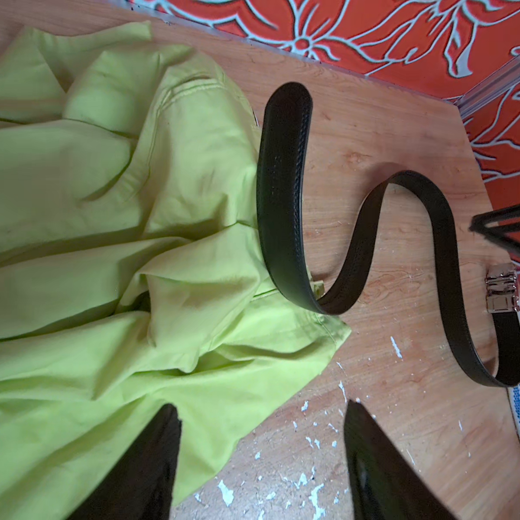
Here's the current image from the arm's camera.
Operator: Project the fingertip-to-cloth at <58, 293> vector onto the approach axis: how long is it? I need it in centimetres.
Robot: 7.8cm
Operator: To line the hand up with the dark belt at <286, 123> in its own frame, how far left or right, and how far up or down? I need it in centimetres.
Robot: 1.8cm right / 7.4cm up
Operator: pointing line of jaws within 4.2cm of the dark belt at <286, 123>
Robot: no
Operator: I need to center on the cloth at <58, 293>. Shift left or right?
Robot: left
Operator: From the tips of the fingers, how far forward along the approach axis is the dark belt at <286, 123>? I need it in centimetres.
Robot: 12.5cm
